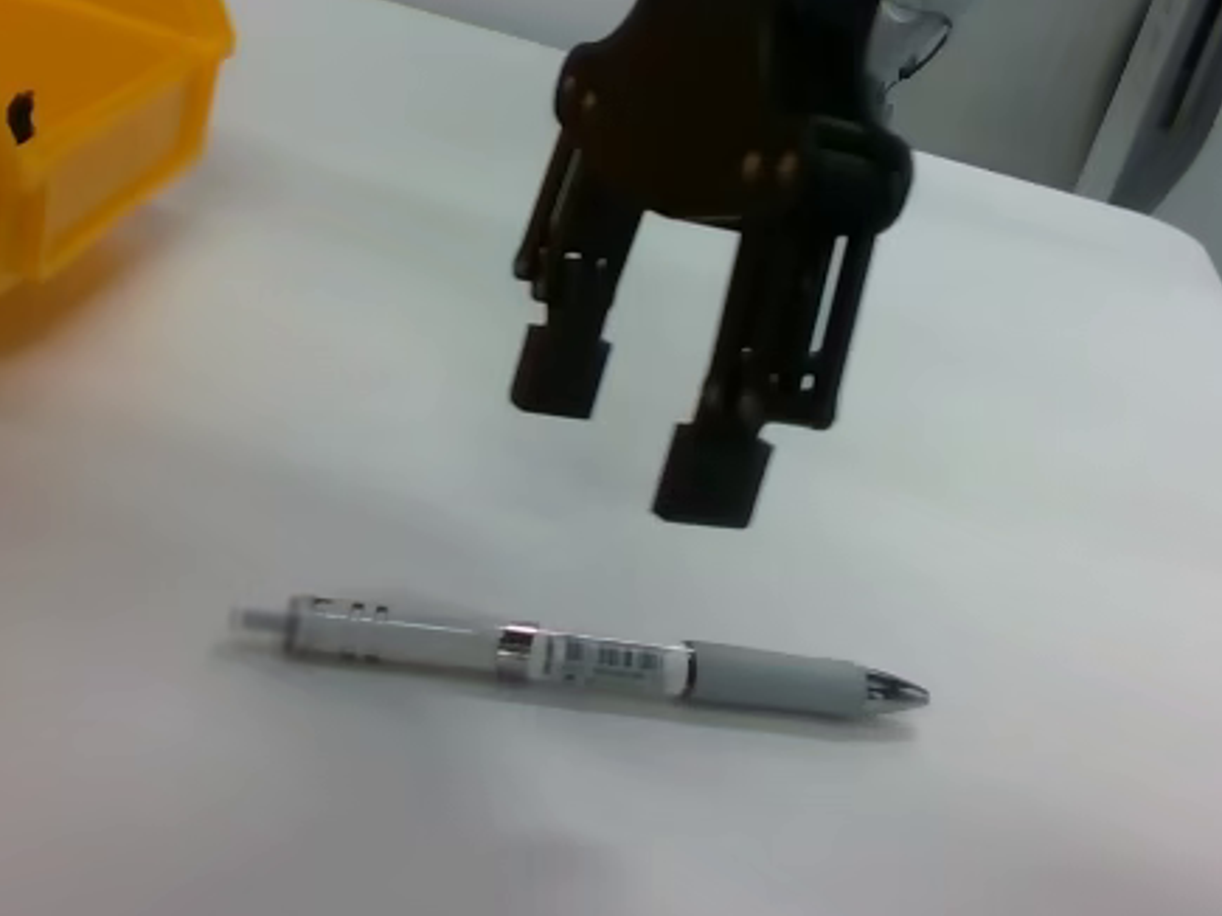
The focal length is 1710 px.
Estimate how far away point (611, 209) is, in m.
0.333
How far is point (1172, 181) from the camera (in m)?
1.976
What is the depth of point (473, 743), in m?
0.332
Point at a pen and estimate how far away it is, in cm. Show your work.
Location: (321, 627)
Edge pixels: (233, 619), (928, 699)
Size in pixels = sqrt((928 - 233)**2 + (699 - 619)**2) = 700 px
Physical size ~ 14.8 cm
Distance = focal length * physical size / size in pixels = 1710 * 14.8 / 700 = 36.2 cm
